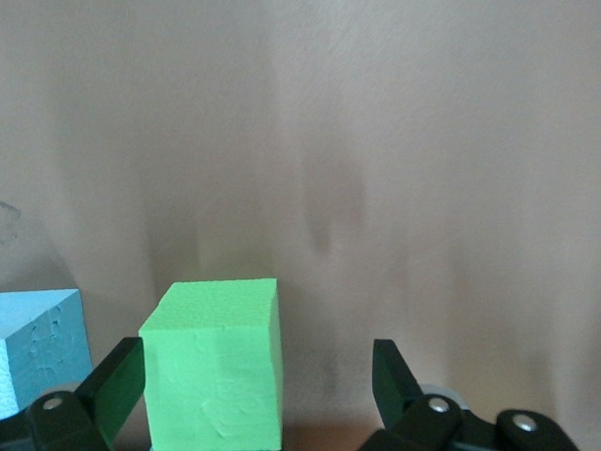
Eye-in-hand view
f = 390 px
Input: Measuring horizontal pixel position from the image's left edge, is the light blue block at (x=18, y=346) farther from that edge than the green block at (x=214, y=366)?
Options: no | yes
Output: no
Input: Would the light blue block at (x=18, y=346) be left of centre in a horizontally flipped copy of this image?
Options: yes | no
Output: no
